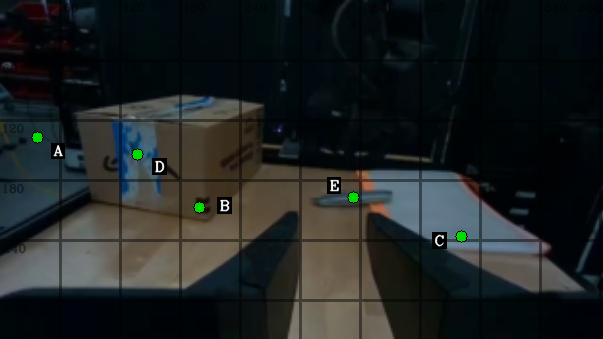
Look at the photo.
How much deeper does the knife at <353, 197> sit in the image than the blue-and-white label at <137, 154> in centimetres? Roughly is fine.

11 cm

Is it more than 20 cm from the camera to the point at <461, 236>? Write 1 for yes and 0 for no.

1

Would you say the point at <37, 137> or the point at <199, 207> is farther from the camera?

the point at <37, 137>

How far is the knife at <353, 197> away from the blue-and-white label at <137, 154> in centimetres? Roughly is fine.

37 cm

